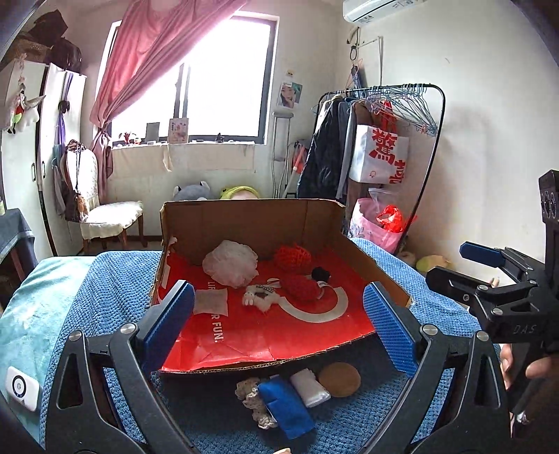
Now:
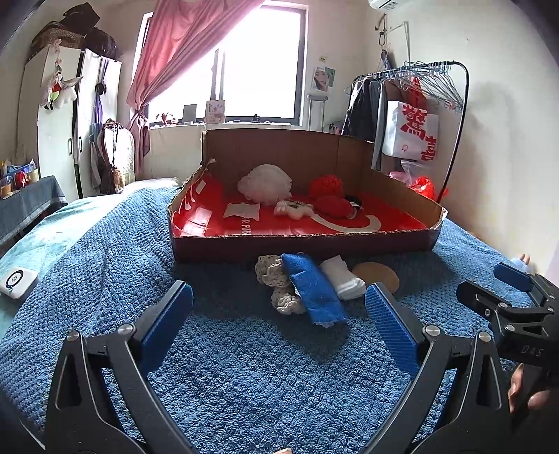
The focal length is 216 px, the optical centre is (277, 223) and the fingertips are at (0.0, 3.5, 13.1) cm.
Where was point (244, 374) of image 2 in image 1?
out of view
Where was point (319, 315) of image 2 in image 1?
[293, 433]
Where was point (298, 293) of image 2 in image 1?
[274, 419]
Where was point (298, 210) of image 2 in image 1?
[266, 301]
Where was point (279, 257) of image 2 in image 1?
[255, 386]
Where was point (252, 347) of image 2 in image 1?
[245, 452]
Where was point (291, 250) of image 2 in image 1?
[264, 372]
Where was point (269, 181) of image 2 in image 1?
[235, 266]
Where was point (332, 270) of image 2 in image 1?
[301, 383]
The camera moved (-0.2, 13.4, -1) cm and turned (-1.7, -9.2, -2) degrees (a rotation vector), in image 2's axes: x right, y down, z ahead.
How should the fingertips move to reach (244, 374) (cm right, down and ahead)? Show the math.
Match in image 1: out of view, so can't triangulate
Depth by eye: about 11.5 cm
Right of the camera: about -2.2 cm
Down from the camera: about 10.0 cm
From the fingertips = (right, down, depth) - fingertips = (-2.2, 10.0, 11.5) - (0.0, 3.5, 13.1) = (-2.2, 6.5, -1.6) cm
Is that point where the fingertips would close? no
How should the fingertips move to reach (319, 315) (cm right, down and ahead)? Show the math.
Match in image 1: (293, 433)
Lens distortion: too large to triangulate
Depth by eye: about 14.7 cm
Right of the camera: about 3.1 cm
Down from the camera: about 6.8 cm
From the fingertips = (right, down, depth) - fingertips = (3.1, 6.8, 14.7) - (0.0, 3.5, 13.1) = (3.1, 3.3, 1.6) cm
Is that point where the fingertips would close? no
